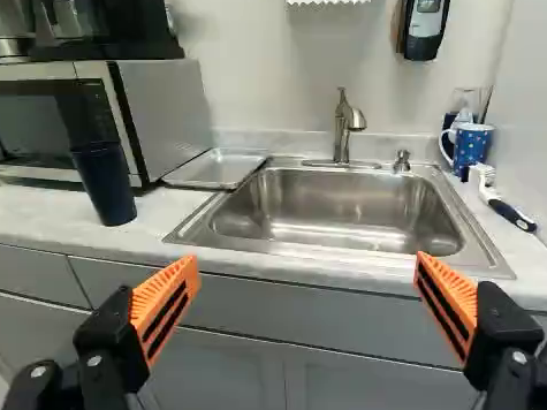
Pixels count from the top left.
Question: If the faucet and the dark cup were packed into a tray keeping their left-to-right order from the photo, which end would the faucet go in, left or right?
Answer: right

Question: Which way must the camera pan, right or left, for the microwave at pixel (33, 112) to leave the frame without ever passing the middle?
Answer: right

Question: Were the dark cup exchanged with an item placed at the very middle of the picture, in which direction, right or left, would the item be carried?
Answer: left

